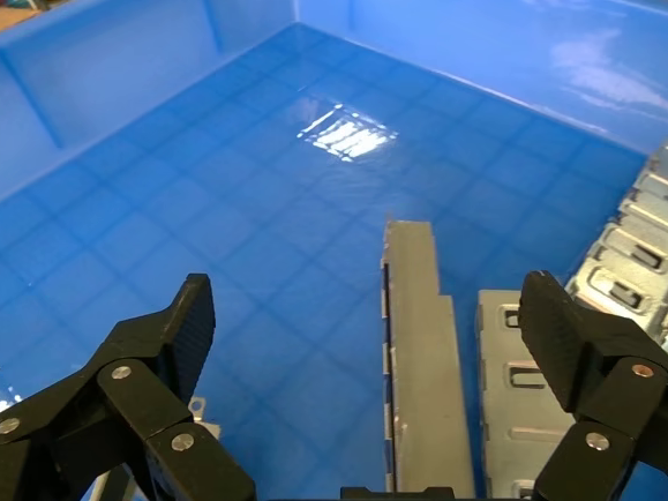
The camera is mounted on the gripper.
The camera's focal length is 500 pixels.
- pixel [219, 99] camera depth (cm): 32.3
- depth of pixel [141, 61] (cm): 30.5
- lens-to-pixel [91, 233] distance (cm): 26.0
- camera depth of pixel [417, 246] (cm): 19.9
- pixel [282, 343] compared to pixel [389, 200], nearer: pixel [282, 343]
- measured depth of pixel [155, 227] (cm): 25.9
